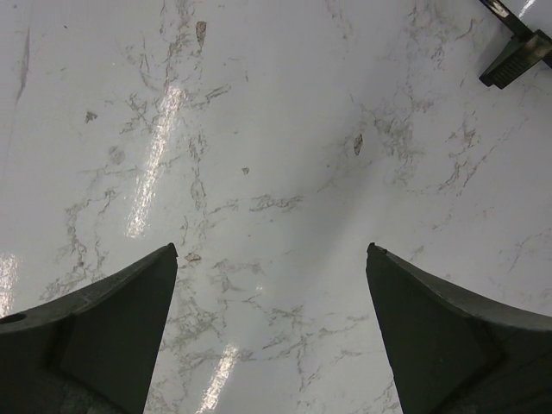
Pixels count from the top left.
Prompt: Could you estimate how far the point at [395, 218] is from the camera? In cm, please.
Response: Depth: 24.5 centimetres.

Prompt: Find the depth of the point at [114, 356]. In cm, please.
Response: 9.2 centimetres or so.

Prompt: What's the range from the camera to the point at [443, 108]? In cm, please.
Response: The point at [443, 108] sits about 22.1 centimetres away.

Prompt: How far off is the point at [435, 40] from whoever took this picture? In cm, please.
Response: Its depth is about 21.1 centimetres.

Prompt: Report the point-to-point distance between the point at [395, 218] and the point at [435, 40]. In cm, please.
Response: approx 11.9 centimetres

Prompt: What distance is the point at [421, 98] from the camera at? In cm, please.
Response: Approximately 22.1 centimetres.

